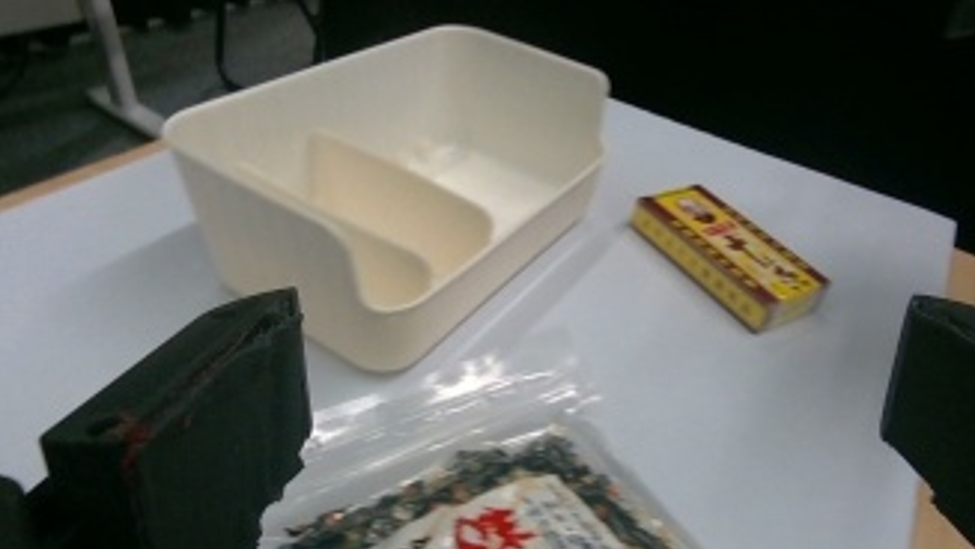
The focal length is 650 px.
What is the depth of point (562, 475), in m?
0.27
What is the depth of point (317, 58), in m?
1.64
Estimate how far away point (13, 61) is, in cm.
180.8
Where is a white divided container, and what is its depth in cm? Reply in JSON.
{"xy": [389, 171], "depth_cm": 35.0}
